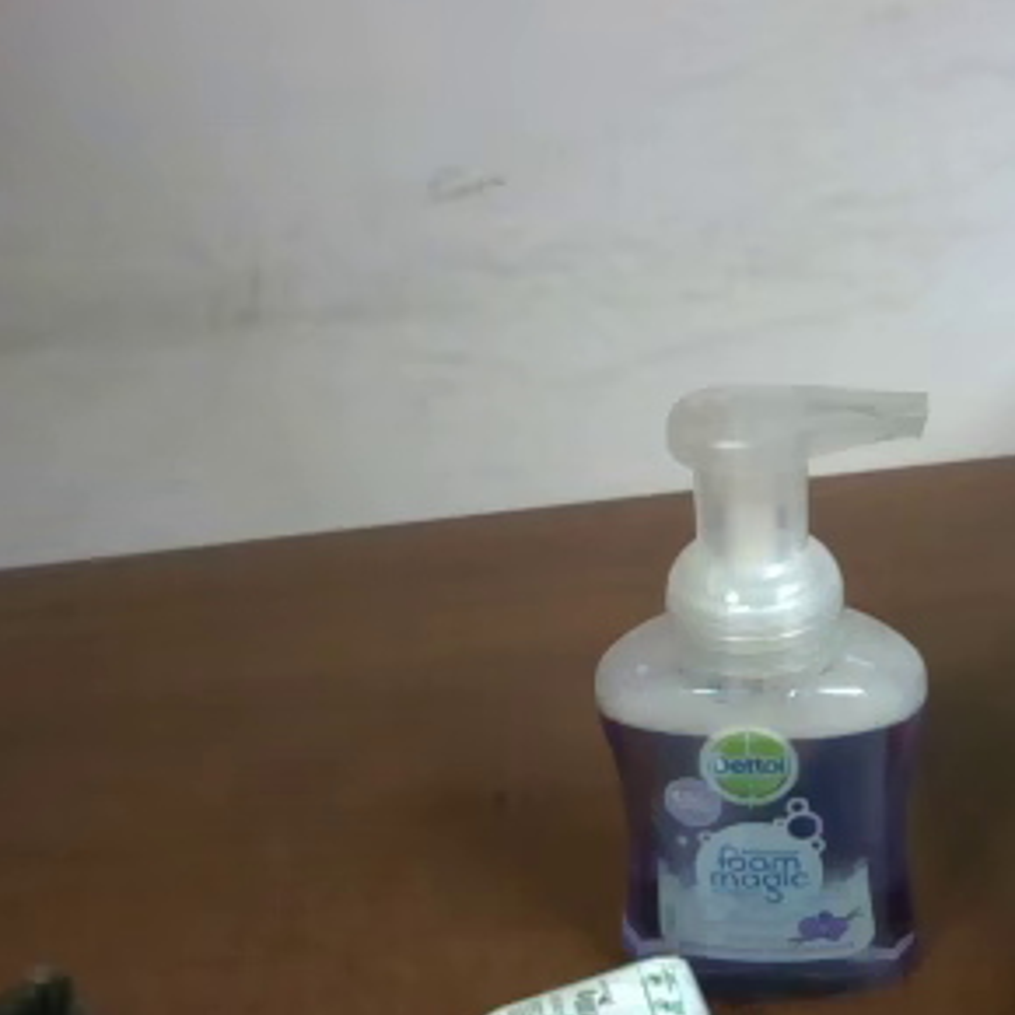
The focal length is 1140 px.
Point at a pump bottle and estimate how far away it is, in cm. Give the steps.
Pixel: (764, 680)
Endpoints: (596, 691), (925, 691)
Size in pixels = 925 − 596 = 329 px
Actual size ≈ 8.0 cm
Depth = focal length × actual size ÷ size in pixels = 1140 × 8.0 ÷ 329 = 27.7 cm
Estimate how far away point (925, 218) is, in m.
0.572
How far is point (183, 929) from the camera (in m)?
0.359
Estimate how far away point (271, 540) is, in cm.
62.1
